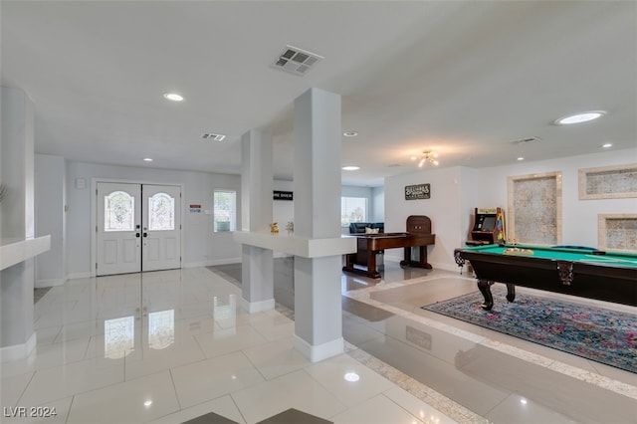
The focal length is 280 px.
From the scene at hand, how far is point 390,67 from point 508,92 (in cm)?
136

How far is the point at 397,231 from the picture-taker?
841 centimetres

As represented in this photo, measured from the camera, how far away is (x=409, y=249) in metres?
7.68

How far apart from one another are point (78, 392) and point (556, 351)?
4260mm

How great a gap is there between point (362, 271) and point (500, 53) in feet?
16.8

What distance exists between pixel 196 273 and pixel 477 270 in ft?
19.6

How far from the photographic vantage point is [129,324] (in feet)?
11.6

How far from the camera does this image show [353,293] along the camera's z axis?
496 cm

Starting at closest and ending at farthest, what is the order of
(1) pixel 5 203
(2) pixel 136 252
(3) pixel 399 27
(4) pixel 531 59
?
1. (3) pixel 399 27
2. (4) pixel 531 59
3. (1) pixel 5 203
4. (2) pixel 136 252

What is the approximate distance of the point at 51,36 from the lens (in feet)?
6.07

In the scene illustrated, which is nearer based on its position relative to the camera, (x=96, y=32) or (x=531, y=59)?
(x=96, y=32)

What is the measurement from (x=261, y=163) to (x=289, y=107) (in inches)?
45.4

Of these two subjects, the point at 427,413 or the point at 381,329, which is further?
the point at 381,329

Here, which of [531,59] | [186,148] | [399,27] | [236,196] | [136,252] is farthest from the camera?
[236,196]

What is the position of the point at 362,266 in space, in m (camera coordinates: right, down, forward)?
(1.15, 1.41, 7.24)

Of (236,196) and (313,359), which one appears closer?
(313,359)

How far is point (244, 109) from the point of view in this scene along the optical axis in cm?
317

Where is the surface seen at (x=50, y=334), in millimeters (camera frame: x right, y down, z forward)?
(-3084, 1413, 3215)

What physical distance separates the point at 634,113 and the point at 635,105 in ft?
1.35

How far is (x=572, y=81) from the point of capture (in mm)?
2506

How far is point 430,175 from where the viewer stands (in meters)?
7.50

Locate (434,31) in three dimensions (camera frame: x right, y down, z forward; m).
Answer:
(0.75, -1.17, 1.81)

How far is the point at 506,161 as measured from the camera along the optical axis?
630 cm
